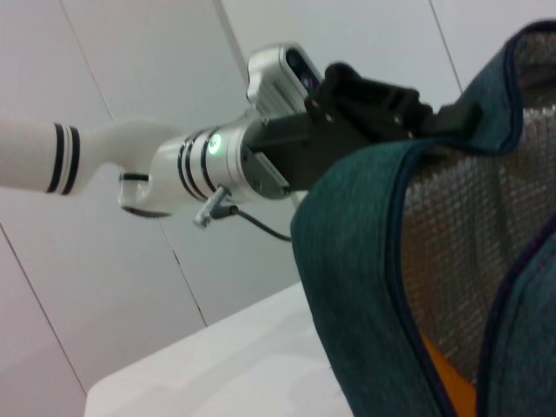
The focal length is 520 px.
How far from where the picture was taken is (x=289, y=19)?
107.5 centimetres

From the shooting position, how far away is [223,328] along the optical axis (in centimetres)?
72.0

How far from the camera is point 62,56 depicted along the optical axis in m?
1.38

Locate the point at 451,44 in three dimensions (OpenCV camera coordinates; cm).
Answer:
(21.1, -21.0, 67.1)

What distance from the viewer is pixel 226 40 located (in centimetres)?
145.2

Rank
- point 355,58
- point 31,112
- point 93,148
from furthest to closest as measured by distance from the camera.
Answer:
point 31,112 > point 355,58 > point 93,148

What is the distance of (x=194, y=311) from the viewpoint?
60.00 inches

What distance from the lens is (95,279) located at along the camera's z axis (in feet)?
4.80

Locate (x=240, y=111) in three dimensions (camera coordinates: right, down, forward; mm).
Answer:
(-123, -278, 1479)

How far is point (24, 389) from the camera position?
1460mm

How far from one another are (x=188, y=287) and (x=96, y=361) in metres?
0.33

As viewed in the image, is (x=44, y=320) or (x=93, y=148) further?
(x=44, y=320)

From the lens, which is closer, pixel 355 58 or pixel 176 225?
pixel 355 58

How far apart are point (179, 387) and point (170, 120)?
0.99 meters

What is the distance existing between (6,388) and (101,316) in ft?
1.04

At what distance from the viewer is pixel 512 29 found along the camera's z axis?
22.95 inches

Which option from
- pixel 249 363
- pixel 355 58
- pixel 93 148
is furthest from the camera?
pixel 355 58

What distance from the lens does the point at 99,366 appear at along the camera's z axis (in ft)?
4.90

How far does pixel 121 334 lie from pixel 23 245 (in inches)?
14.04

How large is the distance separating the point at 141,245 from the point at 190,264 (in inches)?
5.80

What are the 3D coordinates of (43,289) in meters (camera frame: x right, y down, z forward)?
(-0.654, 0.215, 1.440)

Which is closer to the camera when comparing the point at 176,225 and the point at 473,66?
the point at 473,66

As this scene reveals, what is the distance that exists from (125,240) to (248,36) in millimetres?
641
